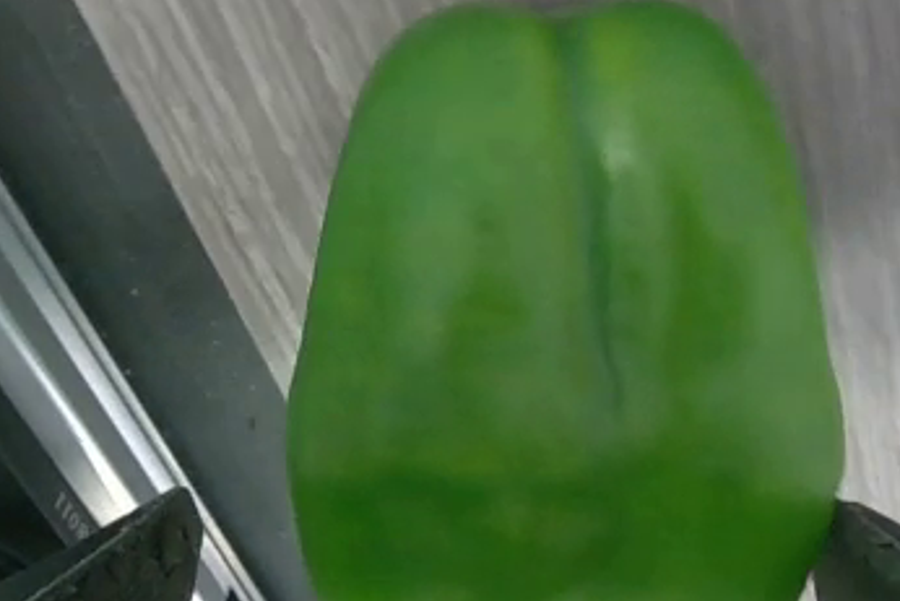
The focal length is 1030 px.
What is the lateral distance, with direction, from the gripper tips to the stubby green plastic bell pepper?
0.3in to the right
